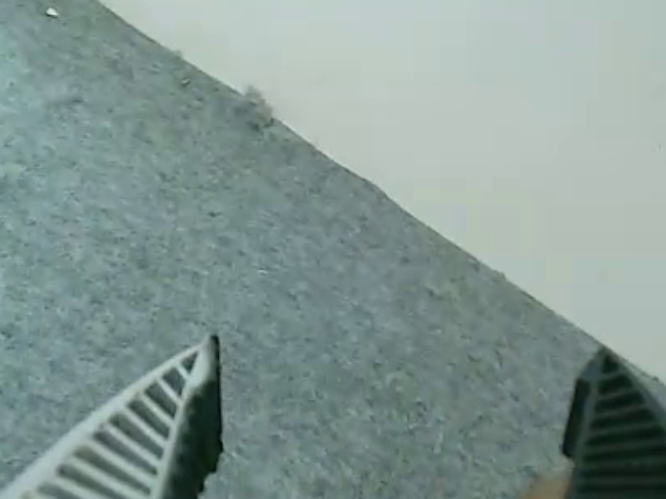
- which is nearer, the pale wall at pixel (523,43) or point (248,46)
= pale wall at pixel (523,43)
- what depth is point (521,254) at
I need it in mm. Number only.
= 509
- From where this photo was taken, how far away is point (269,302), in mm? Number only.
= 362
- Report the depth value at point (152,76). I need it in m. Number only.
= 0.452
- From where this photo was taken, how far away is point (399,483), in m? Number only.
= 0.320
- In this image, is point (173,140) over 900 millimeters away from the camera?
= No.
